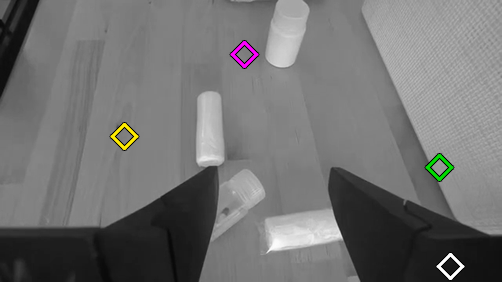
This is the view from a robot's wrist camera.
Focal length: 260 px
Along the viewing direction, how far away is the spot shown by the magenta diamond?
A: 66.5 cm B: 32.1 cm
B: 32.1 cm

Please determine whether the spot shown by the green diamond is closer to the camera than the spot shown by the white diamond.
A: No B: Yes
A: No

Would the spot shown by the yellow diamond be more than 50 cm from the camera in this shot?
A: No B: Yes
A: No

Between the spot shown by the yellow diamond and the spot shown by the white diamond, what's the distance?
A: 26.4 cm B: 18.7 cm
A: 26.4 cm

